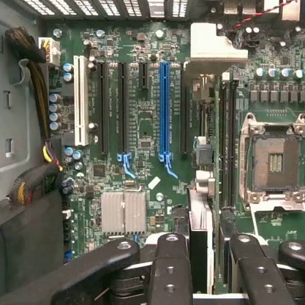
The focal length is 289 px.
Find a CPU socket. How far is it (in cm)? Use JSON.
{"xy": [274, 162], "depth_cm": 30.0}
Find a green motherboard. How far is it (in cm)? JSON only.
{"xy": [135, 166], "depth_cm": 29.4}
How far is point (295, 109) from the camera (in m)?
0.299
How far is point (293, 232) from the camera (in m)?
0.309
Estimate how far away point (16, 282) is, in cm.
19.1
